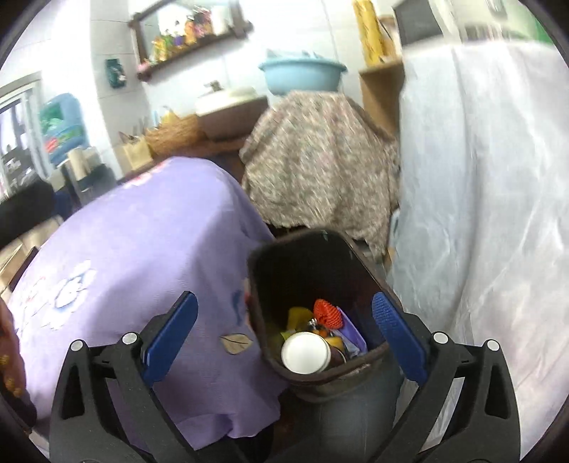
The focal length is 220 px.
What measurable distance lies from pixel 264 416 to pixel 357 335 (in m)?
0.298

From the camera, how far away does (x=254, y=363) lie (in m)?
0.246

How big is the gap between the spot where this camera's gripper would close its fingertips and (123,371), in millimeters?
100

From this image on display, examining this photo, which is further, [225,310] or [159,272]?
[225,310]

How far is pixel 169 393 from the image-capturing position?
12.8cm

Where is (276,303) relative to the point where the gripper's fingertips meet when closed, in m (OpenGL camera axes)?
(-0.021, -0.143, -0.383)

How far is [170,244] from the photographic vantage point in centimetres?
22.0

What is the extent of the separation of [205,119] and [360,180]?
1.987ft

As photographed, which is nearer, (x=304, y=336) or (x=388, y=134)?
(x=304, y=336)

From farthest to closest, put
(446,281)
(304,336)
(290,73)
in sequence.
1. (290,73)
2. (446,281)
3. (304,336)

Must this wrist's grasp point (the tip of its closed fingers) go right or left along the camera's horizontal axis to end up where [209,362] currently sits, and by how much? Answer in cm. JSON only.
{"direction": "left", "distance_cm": 7.1}

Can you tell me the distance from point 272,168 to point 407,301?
604 mm

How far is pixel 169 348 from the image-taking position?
0.245 ft

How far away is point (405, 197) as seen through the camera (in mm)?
470

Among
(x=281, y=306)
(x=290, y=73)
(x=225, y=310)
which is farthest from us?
(x=290, y=73)

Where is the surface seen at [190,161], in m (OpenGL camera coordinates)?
(-0.228, 0.164, -0.476)

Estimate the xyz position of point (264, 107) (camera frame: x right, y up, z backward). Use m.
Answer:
(-0.077, 0.465, -0.733)

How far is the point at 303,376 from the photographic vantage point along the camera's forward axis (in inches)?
8.84

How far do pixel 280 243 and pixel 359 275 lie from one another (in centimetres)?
17.4

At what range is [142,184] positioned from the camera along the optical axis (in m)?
0.456

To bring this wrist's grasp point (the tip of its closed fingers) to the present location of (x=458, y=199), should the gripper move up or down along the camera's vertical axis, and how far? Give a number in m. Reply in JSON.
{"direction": "up", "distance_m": 0.088}

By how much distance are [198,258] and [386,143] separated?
803mm

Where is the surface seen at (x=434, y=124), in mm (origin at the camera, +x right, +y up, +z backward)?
(278, 197, -301)

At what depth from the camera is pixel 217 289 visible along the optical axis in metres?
0.220

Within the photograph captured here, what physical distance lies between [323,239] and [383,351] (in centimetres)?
27.5

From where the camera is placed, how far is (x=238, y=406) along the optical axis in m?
0.172
